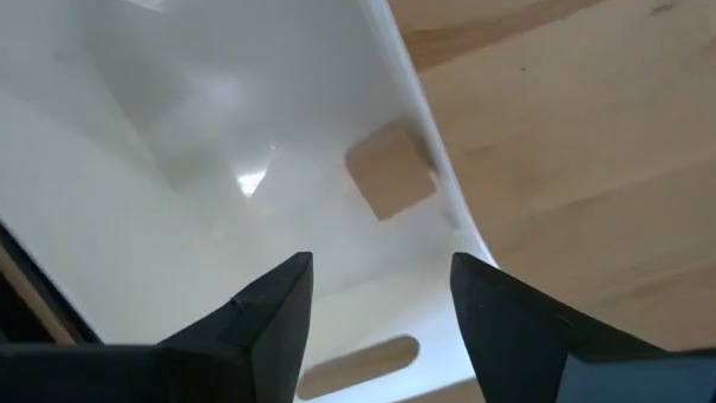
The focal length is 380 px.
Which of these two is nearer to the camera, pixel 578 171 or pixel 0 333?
pixel 578 171

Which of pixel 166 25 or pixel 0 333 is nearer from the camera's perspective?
pixel 166 25

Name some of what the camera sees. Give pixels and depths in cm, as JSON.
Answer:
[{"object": "wood block", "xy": [389, 182], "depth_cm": 16.9}]

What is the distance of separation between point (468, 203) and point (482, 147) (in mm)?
30

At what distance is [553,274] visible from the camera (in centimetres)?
21.2

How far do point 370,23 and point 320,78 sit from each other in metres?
0.033

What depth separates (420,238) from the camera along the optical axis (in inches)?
8.06

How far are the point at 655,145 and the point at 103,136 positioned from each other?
0.878 ft

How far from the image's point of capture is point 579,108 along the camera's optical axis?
18.2 cm

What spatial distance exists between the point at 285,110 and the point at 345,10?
5.3cm

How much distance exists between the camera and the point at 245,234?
206 mm

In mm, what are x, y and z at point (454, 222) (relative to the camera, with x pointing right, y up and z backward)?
(51, -11, -202)

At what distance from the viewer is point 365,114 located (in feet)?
0.603

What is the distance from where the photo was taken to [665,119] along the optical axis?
0.183 meters

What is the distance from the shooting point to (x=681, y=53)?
173mm

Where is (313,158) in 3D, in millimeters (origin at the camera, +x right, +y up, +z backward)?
(-22, 21, -192)

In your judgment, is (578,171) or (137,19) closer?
(137,19)

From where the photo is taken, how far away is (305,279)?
0.090m
